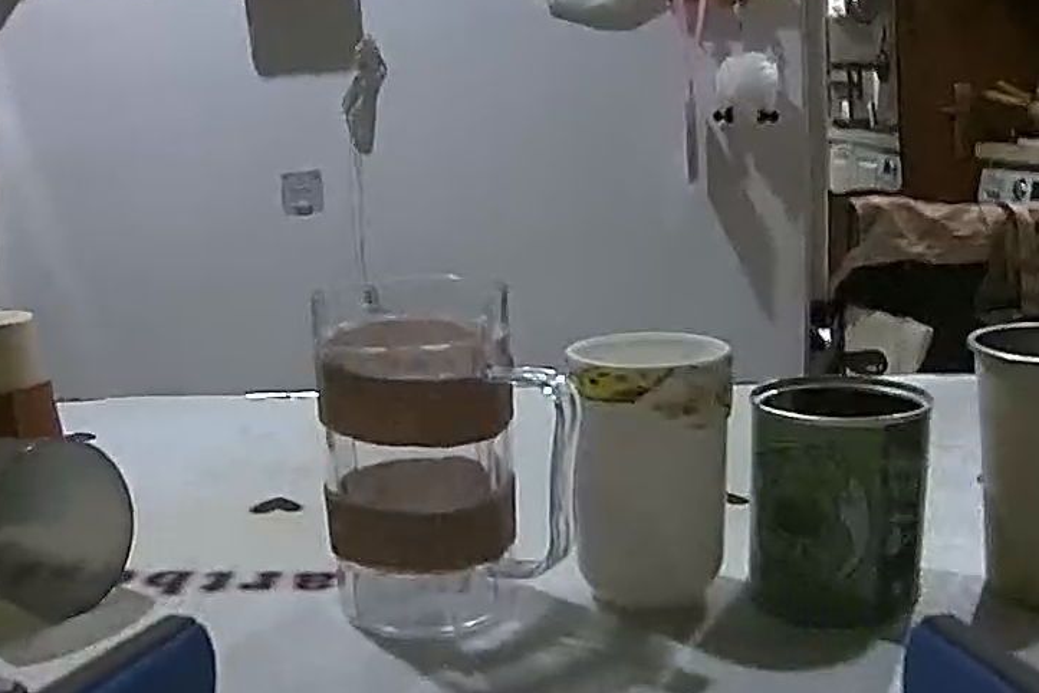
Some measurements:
[request] Would the green cup at (841, 499) be too wide to fit between fingers spread 2.8 centimeters apart?
A. Yes
B. No
[reply] A
[request] To get to the green cup at (841, 499), must the white mug at (650, 470) move right or left in the picture?
A. right
B. left
[reply] A
